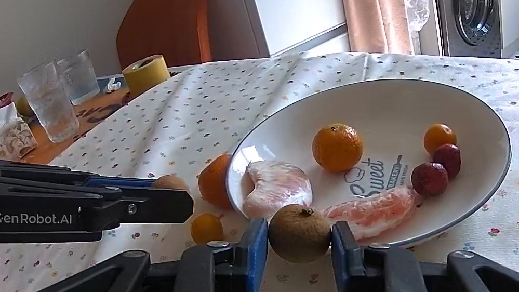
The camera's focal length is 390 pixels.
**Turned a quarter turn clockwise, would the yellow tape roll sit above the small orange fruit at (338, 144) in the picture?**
yes

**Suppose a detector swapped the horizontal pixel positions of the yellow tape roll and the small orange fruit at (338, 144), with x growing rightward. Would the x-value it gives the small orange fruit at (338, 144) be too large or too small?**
too small

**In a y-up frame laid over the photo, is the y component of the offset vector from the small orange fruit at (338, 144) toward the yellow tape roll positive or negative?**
positive

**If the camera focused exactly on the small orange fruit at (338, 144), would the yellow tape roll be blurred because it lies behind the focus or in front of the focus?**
behind the focus

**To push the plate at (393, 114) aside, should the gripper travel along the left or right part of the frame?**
right

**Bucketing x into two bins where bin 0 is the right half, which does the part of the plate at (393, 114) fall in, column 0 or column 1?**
column 0

